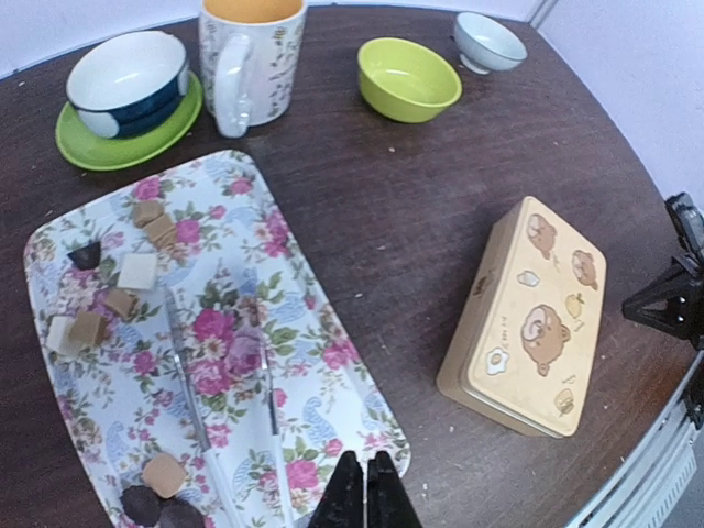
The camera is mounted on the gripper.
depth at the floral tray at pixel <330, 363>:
26 centimetres
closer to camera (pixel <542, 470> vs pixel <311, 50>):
Pixel <542, 470>
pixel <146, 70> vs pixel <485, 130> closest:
Pixel <146, 70>
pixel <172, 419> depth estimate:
22 centimetres
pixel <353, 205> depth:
32 centimetres
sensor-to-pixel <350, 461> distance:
8 centimetres
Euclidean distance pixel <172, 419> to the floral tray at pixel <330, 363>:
12 centimetres
